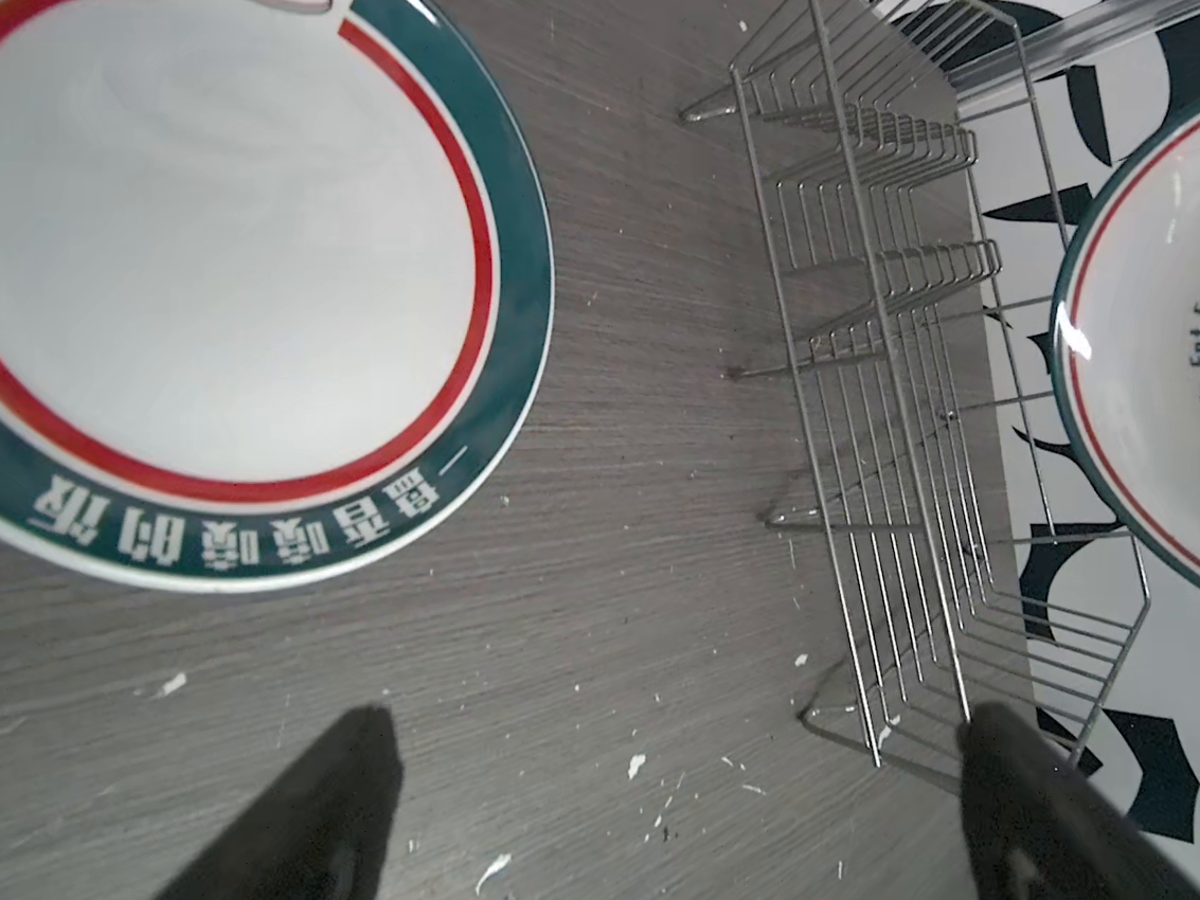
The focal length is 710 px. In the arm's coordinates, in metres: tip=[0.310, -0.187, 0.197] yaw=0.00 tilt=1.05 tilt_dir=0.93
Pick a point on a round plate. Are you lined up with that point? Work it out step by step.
Round plate: pixel (153, 243)
Going straight down, the gripper lands at: (664, 755)
Offset right in the picture ≈ -0.040 m
Offset up in the picture ≈ 0.112 m
Picture right, in the arm's axes = (cos(yaw), sin(yaw)) = (cos(0.00), sin(0.00)) = (1.000, 0.000)
Picture up, in the arm's axes = (-sin(yaw), cos(yaw)) = (0.000, 1.000)
Move = offset right * picture right + offset up * picture up = -0.040 * (1.000, 0.000) + 0.112 * (0.000, 1.000) = (-0.040, 0.112) m
Goal = tip + move = (0.310, -0.187) + (-0.040, 0.112) = (0.270, -0.075) m
Distance to move = sqrt((-0.040)^2 + 0.112^2) = 0.119 m
Lined up (within 0.02 m)? 0.119 >= 0.02, so no
